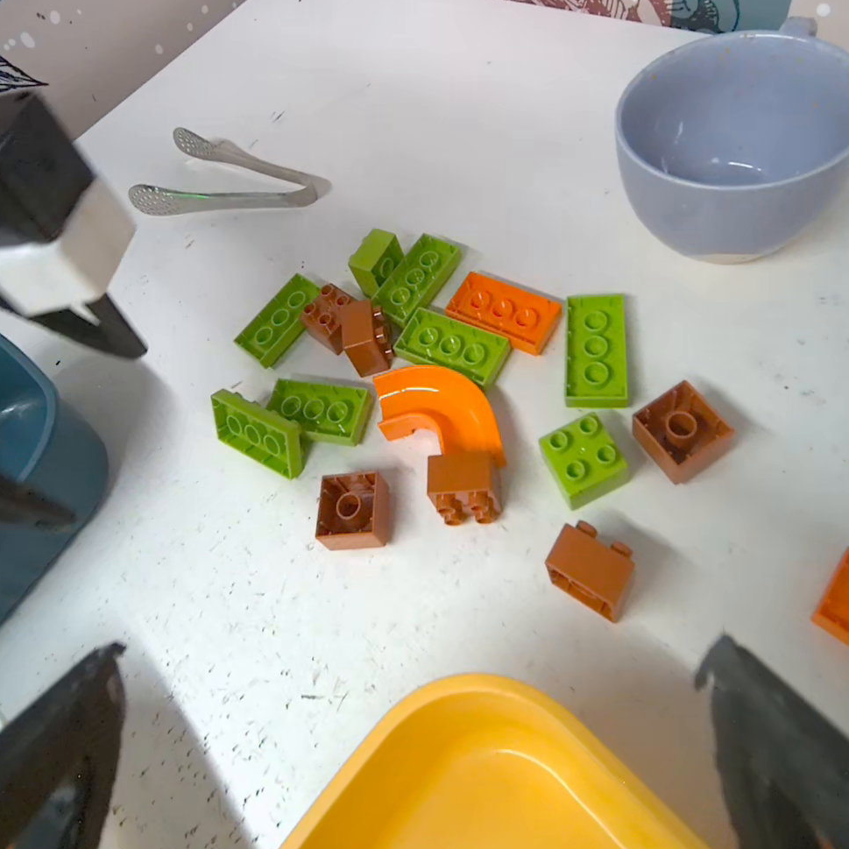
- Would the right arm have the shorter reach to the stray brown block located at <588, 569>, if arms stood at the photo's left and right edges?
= yes
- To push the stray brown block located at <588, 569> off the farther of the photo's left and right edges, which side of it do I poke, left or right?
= right
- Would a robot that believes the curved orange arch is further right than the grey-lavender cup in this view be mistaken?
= yes
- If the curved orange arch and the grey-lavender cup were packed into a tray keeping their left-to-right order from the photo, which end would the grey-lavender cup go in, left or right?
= right
